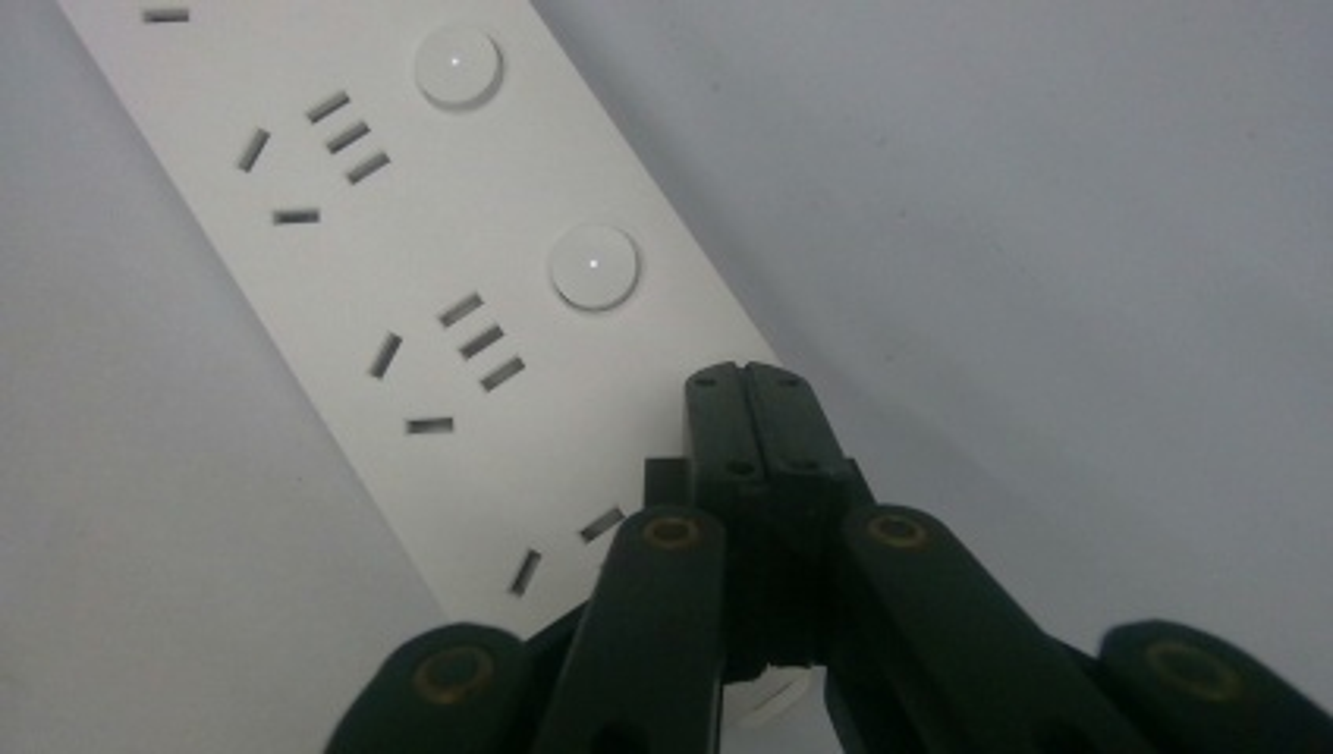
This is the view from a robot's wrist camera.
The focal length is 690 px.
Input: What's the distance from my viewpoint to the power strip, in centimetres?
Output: 11.1 cm.
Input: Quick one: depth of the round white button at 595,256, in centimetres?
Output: 11.0 cm.
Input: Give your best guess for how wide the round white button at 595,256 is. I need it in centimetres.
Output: 1.4 cm.
